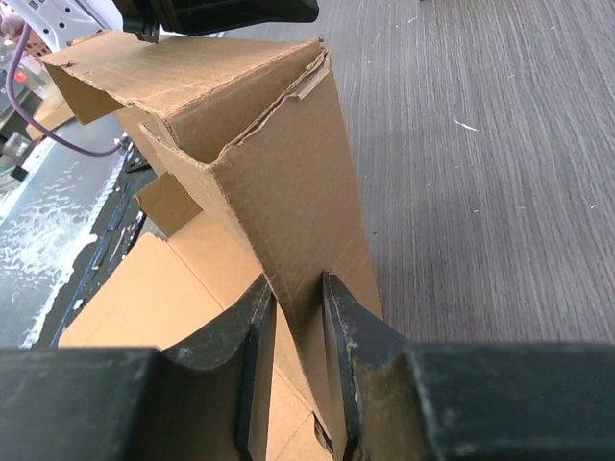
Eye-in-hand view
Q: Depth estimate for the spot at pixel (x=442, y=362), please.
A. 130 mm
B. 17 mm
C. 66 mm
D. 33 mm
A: D
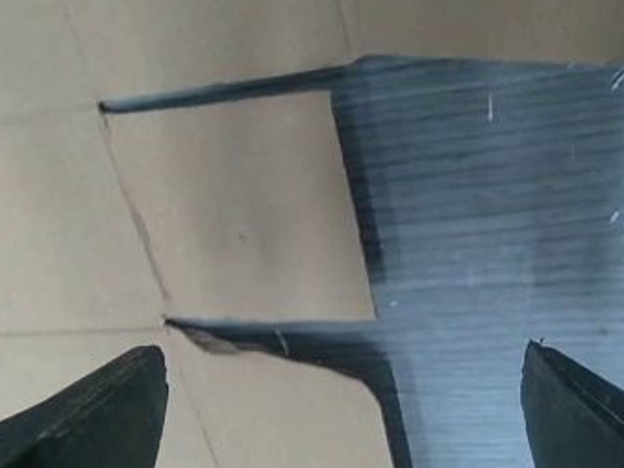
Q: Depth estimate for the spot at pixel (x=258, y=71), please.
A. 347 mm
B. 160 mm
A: B
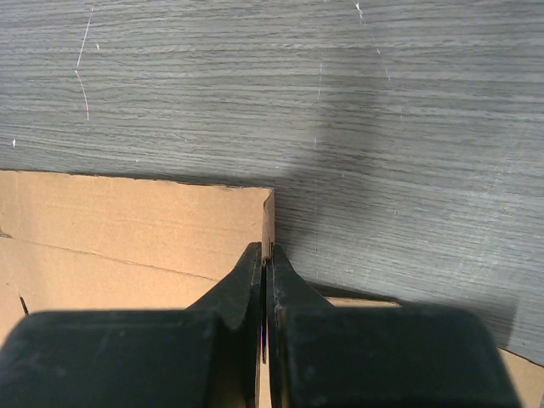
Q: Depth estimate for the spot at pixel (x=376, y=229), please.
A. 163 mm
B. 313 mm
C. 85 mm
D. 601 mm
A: A
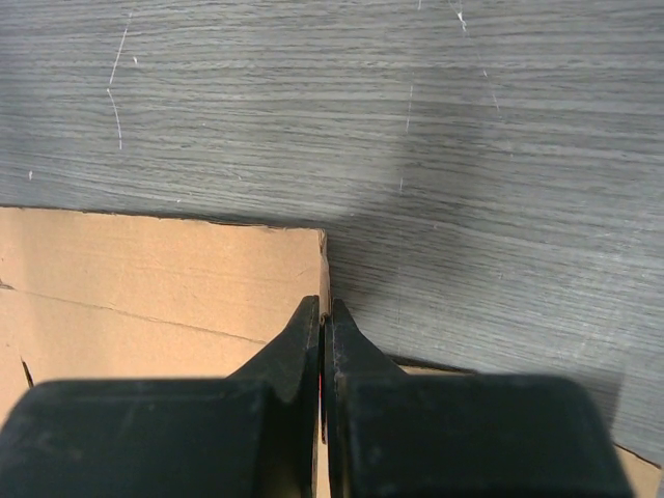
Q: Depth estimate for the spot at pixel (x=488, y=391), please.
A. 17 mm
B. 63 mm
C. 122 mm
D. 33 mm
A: D
